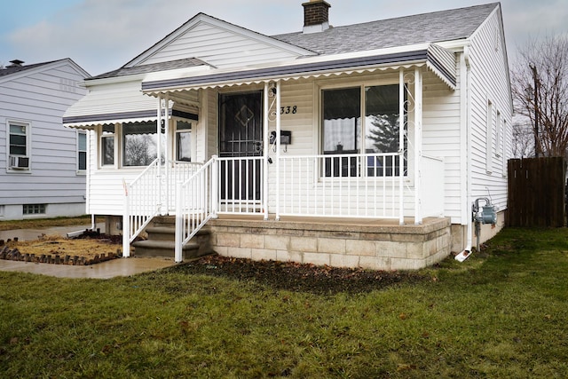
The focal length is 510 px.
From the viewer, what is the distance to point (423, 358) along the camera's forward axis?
3611mm

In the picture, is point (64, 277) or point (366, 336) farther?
point (64, 277)

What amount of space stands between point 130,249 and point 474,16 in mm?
7505

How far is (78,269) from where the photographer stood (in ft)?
21.7

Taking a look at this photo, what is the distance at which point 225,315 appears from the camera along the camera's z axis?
4.49m

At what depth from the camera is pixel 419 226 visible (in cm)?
627

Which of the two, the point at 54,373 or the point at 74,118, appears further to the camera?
the point at 74,118

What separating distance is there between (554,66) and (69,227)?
20.2 m

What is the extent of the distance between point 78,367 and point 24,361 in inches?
17.7

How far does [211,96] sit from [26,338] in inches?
244

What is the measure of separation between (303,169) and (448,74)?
279 cm

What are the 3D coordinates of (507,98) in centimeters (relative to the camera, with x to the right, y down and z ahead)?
(600, -246, 1369)

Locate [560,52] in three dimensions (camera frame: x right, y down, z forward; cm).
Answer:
(1176, -581, 2166)

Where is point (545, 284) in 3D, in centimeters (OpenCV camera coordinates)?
(298, 108, 580)

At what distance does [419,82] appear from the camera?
21.1 ft

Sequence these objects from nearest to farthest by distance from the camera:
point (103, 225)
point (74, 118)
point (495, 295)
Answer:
point (495, 295), point (74, 118), point (103, 225)

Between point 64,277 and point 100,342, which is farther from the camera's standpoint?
point 64,277

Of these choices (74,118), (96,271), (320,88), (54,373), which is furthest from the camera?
(74,118)

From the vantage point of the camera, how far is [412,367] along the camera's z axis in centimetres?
345

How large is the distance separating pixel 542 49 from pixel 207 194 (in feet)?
64.5

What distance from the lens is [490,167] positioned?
405 inches

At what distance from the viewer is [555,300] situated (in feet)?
16.5

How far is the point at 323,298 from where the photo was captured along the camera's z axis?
16.8ft
